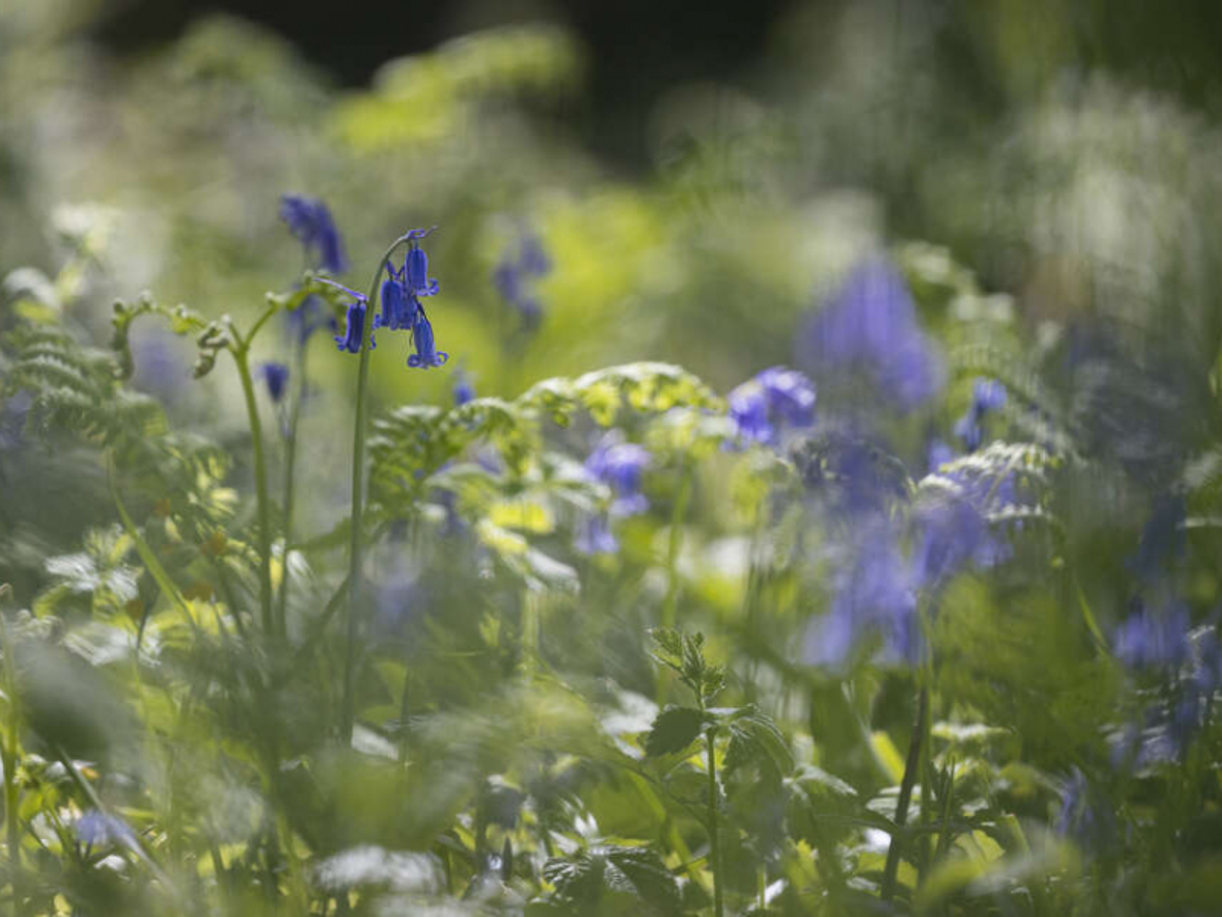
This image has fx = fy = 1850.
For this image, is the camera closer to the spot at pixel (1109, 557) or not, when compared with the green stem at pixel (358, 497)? No
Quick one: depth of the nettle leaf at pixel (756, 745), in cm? 72.7 centimetres
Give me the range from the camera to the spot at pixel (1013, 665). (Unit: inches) 29.8 inches
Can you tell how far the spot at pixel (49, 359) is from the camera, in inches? 30.5 inches
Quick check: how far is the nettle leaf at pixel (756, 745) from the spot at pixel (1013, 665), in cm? 11.5 centimetres
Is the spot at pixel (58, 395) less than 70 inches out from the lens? Yes
